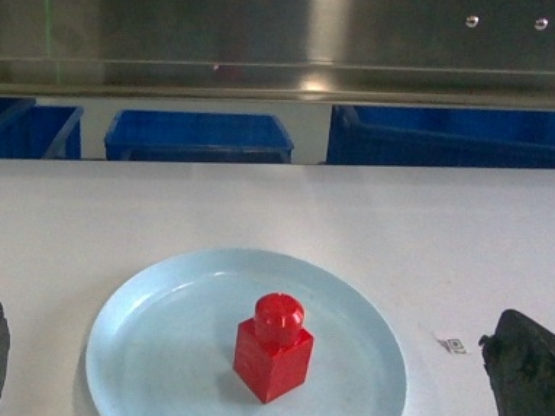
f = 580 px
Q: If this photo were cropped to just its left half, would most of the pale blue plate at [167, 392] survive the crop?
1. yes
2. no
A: 1
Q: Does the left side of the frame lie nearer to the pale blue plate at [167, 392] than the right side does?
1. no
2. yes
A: 2
